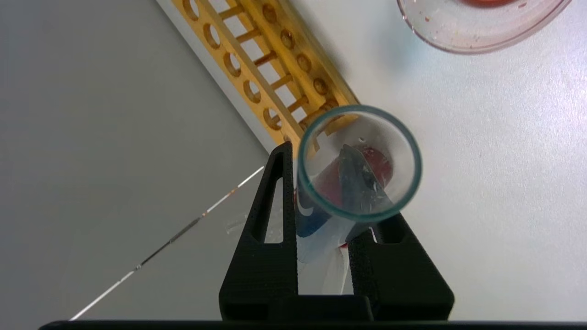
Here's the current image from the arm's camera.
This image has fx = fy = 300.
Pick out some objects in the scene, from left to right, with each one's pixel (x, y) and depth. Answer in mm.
1. wooden test tube rack: [268, 53]; 322 mm
2. clear glass dish: [461, 26]; 193 mm

